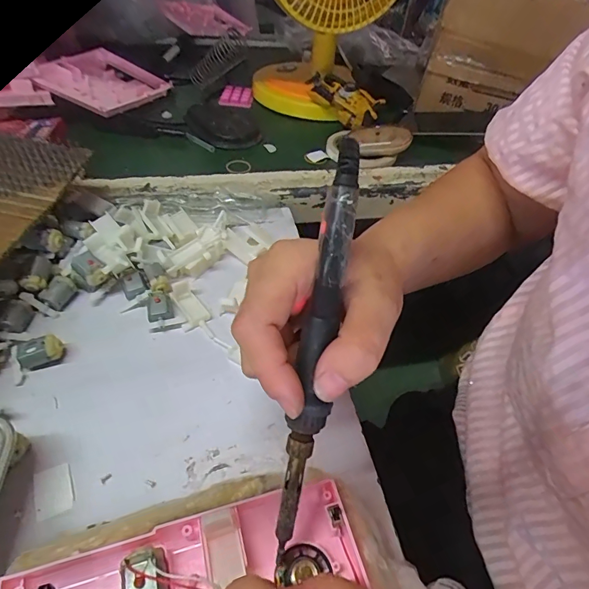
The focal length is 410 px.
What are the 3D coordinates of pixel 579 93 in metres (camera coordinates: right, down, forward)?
(0.160, -0.113, 0.228)

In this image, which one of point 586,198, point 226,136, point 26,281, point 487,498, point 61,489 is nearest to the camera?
point 586,198

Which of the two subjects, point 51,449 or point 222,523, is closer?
point 222,523

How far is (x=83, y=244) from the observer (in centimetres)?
35.5

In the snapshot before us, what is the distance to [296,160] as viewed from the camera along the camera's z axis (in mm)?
559

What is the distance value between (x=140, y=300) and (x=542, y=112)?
1.067 ft

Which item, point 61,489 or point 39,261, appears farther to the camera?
point 39,261

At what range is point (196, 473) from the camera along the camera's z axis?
0.262 meters

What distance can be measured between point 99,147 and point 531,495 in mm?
604

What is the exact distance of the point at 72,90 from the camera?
541mm

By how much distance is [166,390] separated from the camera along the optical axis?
0.981 feet

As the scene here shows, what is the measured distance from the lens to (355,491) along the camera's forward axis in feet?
0.858

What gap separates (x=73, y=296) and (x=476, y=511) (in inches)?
14.03

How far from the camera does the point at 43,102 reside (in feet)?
1.711

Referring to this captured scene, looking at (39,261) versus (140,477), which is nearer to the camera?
(140,477)

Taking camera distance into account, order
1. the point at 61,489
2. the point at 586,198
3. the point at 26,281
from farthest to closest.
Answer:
the point at 26,281, the point at 61,489, the point at 586,198

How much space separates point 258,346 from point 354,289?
0.056 m

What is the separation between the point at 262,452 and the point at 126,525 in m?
0.094

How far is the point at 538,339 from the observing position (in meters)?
0.232

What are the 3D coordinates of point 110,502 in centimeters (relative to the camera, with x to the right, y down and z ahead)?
(-11.2, 12.6, 24.8)

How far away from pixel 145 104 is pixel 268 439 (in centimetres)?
52.1

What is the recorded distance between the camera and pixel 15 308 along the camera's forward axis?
32.1 cm

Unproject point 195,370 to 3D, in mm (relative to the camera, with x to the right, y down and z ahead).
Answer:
(-76, 59, 313)
